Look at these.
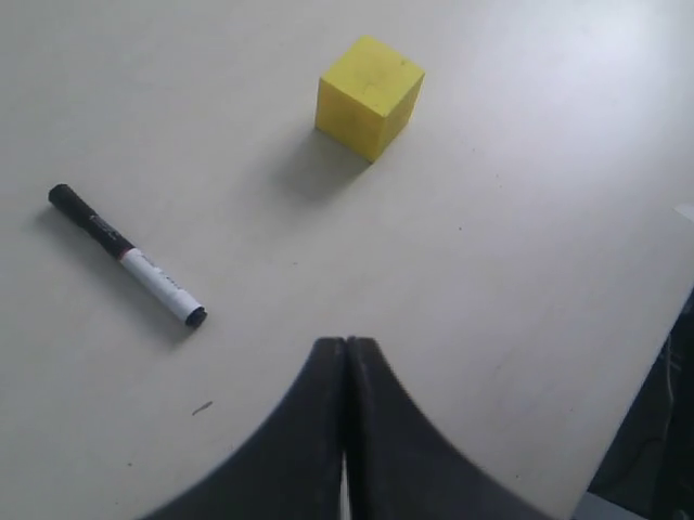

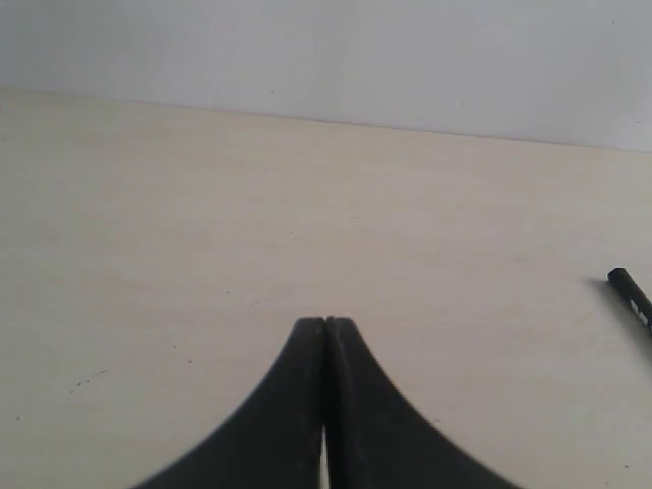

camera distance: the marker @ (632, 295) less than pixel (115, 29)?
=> yes
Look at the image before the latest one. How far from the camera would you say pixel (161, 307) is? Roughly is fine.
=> 14 inches
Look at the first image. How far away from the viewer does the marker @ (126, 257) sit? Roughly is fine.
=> 14 inches
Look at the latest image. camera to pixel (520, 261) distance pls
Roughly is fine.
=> 18 inches
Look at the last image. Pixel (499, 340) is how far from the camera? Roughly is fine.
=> 14 inches
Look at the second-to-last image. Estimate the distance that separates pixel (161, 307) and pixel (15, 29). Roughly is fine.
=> 12 inches
